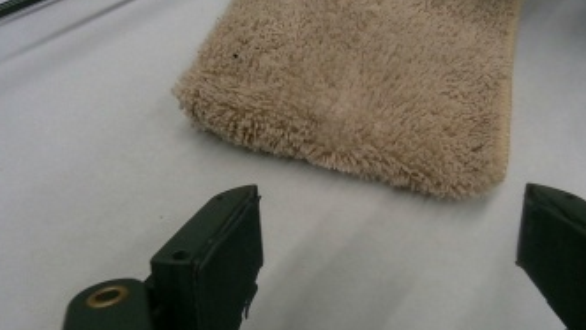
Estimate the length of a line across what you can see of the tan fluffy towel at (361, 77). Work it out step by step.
Actual span ≈ 12.8 cm
Opposite edges: (195, 63), (508, 90)
Span in pixels = sqrt((508 - 195)^2 + (90 - 63)^2) = 314 px
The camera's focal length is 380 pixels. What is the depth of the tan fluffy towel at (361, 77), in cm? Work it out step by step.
Depth = focal length * actual span / span in pixels = 380 * 12.8 / 314 = 15.5 cm
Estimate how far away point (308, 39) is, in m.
0.164
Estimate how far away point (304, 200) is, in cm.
14.5
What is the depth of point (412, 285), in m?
0.134
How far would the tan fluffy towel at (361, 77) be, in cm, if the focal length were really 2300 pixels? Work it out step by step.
Depth = focal length * actual span / span in pixels = 2300 * 12.8 / 314 = 93.8 cm
